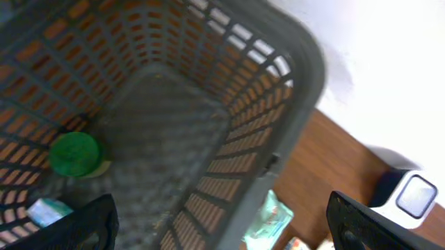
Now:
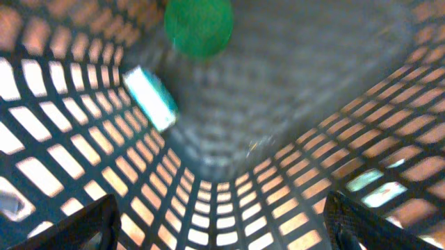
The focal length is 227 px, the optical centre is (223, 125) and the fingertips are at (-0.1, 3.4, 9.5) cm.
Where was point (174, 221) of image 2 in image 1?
out of view
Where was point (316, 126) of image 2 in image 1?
[194, 189]
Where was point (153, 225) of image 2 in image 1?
out of view
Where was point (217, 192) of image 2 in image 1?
out of view
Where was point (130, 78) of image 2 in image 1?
[32, 210]
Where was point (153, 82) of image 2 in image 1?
[54, 206]
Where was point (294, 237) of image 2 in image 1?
out of view
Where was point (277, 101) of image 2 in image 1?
[163, 183]
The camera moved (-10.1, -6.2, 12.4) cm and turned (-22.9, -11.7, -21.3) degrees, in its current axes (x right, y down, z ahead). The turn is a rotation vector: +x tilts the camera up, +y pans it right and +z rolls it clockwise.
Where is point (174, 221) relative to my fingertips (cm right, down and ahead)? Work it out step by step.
In image 1: out of view, so can't triangulate
Depth ≈ 22.6 cm
Right of the camera = (x - centre x) · depth / focal length = (174 - 223) · 22.6 / 227 = -4.9 cm
Down from the camera = (y - centre y) · depth / focal length = (221 - 125) · 22.6 / 227 = 9.6 cm
From the fingertips = (right, down, depth) - fingertips = (-4.9, 9.6, 22.6) - (-0.1, 3.4, 9.5) = (-4.8, 6.2, 13.1) cm
Between the fingers? no
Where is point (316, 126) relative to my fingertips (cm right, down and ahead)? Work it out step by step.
In image 1: (194, 189)
Lens distortion: small
Corrected for the turn = (194, 189) rotated by (22.9, 11.7, 21.3) degrees = (236, 92)
Parallax in x = 236 - 316 = -80 px
Pixels from centre = 236 - 223 = 13 px
Depth = (focal length · move right - pixels from centre · move ahead) / parallax = (227 · (-10.1) - 13 · 12.4) / (-80) = (-2292.7 - 161.2) / (-80) = -2453.9 / (-80) = 30.7 cm
Right of the camera = (x - centre x) · depth / focal length = (316 - 223) · 30.7 / 227 = 12.6 cm
Down from the camera = (y - centre y) · depth / focal length = (126 - 125) · 30.7 / 227 = 0.1 cm
From the fingertips = (right, down, depth) - fingertips = (12.6, 0.1, 30.7) - (-0.1, 3.4, 9.5) = (12.7, -3.3, 21.2) cm
Between the fingers? no
